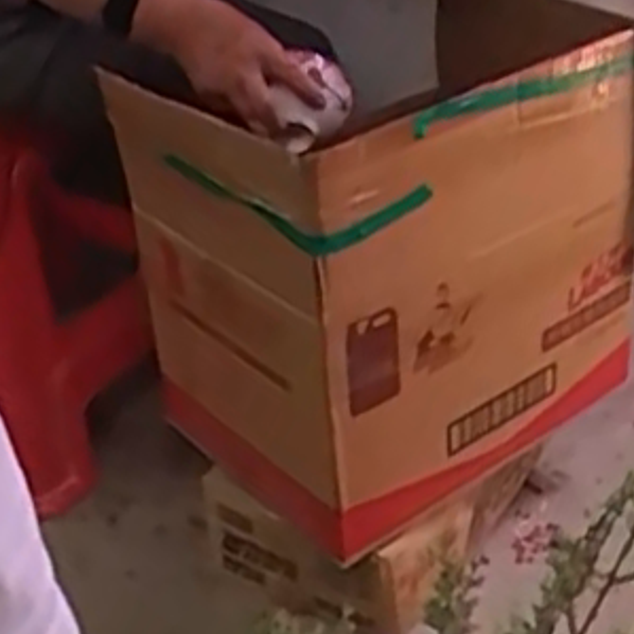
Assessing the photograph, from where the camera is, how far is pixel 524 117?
3.574 ft

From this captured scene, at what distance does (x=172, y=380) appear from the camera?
1323 millimetres

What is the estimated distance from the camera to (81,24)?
116.6cm

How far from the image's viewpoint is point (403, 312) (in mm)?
1077

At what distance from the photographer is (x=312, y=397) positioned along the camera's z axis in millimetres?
1104

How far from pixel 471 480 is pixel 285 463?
0.209 metres

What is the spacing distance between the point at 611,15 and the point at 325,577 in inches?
24.64

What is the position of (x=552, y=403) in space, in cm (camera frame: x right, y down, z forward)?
(24.9, 9.2, 130.5)

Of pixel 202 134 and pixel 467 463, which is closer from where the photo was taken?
pixel 202 134

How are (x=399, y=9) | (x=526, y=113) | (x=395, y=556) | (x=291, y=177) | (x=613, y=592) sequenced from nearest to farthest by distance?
(x=613, y=592) → (x=291, y=177) → (x=526, y=113) → (x=395, y=556) → (x=399, y=9)

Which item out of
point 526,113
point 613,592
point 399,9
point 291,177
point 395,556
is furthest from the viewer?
point 399,9

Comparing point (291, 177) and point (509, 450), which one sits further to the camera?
point (509, 450)

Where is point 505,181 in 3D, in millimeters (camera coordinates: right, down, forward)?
(172, -123, 1110)

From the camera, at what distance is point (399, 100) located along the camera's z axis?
1.487m

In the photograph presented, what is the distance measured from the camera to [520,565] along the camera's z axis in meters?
1.378

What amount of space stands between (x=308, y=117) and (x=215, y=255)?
0.154 meters

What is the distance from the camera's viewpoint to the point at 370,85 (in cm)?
149.4

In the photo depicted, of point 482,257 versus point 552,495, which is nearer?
point 482,257

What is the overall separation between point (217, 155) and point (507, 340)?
0.348m

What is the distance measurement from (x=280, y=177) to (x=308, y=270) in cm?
8.4

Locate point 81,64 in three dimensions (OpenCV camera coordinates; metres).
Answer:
(-0.226, -0.243, 1.187)

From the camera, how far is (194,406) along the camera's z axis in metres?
1.313

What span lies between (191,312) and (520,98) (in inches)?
15.24
